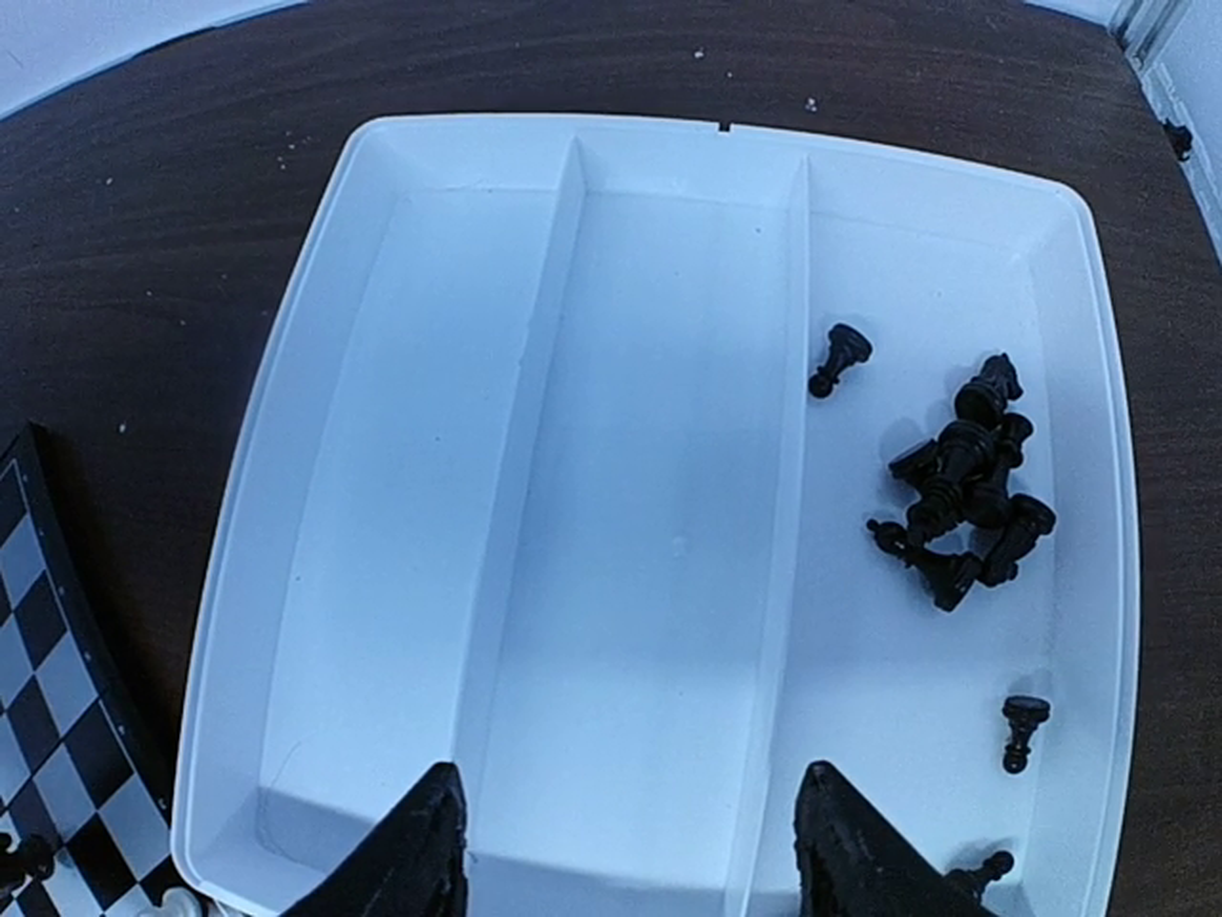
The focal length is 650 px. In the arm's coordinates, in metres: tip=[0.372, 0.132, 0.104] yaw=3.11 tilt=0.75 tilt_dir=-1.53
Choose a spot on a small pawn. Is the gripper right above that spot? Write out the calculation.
Small pawn: pixel (990, 390)
Where the gripper would land: (654, 738)
Offset right in the picture ~ 0.114 m
Offset up in the picture ~ 0.100 m
Picture right, in the arm's axes = (cos(yaw), sin(yaw)) = (cos(3.11), sin(3.11)) = (-1.000, 0.032)
Picture up, in the arm's axes = (-sin(yaw), cos(yaw)) = (-0.032, -1.000)
Move = offset right * picture right + offset up * picture up = 0.114 * (-1.000, 0.032) + 0.100 * (-0.032, -1.000) = (-0.117, -0.096) m
Target = tip + move = (0.372, 0.132) + (-0.117, -0.096) = (0.255, 0.036) m
Length of the move = sqrt((-0.117)**2 + (-0.096)**2) = 0.151 m
Lined up (within 0.02 m)? 0.151 >= 0.02, so no
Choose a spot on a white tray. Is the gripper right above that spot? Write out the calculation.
White tray: pixel (545, 543)
Where the gripper would land: (654, 738)
Offset right in the picture ~ -0.032 m
Offset up in the picture ~ 0.060 m
Picture right, in the arm's axes = (cos(yaw), sin(yaw)) = (cos(3.11), sin(3.11)) = (-1.000, 0.032)
Picture up, in the arm's axes = (-sin(yaw), cos(yaw)) = (-0.032, -1.000)
Move = offset right * picture right + offset up * picture up = -0.032 * (-1.000, 0.032) + 0.060 * (-0.032, -1.000) = (0.030, -0.061) m
Target = tip + move = (0.372, 0.132) + (0.030, -0.061) = (0.402, 0.071) m
Length of the move = sqrt(0.030**2 + (-0.061)**2) = 0.068 m
Lined up (within 0.02 m)? 0.068 >= 0.02, so no
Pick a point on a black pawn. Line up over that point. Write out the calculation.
Black pawn: pixel (1024, 711)
Where the gripper would land: (654, 738)
Offset right in the picture ~ 0.115 m
Offset up in the picture ~ -0.002 m
Picture right, in the arm's axes = (cos(yaw), sin(yaw)) = (cos(3.11), sin(3.11)) = (-1.000, 0.032)
Picture up, in the arm's axes = (-sin(yaw), cos(yaw)) = (-0.032, -1.000)
Move = offset right * picture right + offset up * picture up = 0.115 * (-1.000, 0.032) + (-0.002) * (-0.032, -1.000) = (-0.115, 0.006) m
Target = tip + move = (0.372, 0.132) + (-0.115, 0.006) = (0.257, 0.138) m
Length of the move = sqrt((-0.115)**2 + 0.006**2) = 0.115 m
Lined up to begin with (within 0.02 m)? 0.115 >= 0.02, so no
